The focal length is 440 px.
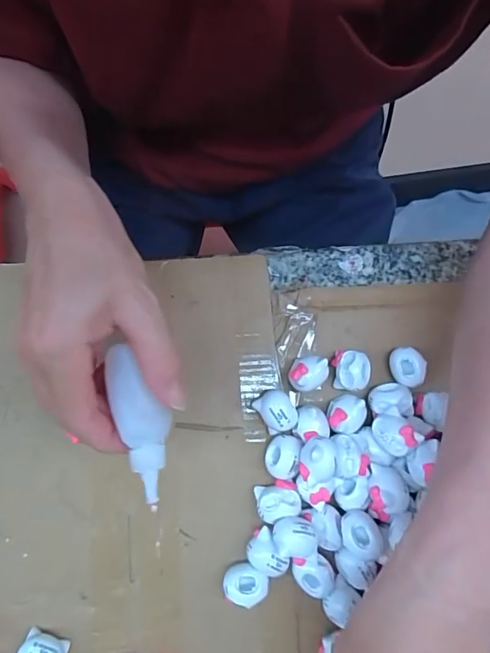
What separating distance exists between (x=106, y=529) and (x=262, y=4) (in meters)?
0.312

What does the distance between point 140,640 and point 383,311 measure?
0.840ft

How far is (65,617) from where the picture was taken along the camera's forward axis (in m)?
0.272

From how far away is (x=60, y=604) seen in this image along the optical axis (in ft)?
0.893

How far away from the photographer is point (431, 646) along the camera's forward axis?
0.201m

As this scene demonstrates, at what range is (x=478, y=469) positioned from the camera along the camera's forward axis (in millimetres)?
214

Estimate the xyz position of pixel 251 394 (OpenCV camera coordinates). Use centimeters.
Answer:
(0.3, 4.3, 29.8)

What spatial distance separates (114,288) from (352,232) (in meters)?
0.325

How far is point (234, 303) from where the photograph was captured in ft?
1.006

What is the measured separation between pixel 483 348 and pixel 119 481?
22.3 centimetres

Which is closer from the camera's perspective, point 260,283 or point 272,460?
point 272,460

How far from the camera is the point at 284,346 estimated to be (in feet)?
1.002

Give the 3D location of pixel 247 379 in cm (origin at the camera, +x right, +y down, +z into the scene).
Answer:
(0.0, 3.4, 29.8)

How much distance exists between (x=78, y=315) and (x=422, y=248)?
0.249 metres

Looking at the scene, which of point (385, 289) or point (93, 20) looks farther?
point (385, 289)

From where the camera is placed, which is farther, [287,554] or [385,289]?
[385,289]

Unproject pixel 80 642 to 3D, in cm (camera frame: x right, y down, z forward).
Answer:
(-9.8, 18.4, 27.0)

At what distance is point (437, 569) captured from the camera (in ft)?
0.673

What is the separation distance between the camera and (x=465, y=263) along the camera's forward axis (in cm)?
33.1

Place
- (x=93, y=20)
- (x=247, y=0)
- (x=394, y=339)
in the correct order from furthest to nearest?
(x=394, y=339)
(x=93, y=20)
(x=247, y=0)

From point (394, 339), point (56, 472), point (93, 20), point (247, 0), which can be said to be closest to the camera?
point (247, 0)

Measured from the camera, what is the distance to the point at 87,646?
10.64 inches

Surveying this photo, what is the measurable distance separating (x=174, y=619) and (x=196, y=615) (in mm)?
13
